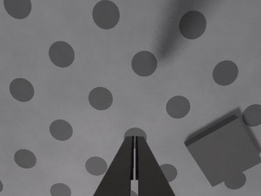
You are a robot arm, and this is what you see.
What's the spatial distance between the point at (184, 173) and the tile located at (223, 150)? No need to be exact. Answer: about 5 centimeters
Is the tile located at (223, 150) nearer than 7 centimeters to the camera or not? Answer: nope
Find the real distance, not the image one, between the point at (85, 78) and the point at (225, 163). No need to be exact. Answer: about 17 centimeters
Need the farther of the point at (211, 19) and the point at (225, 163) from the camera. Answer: the point at (225, 163)
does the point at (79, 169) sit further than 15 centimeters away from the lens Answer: yep
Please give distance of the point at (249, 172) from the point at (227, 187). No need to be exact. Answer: about 3 centimeters
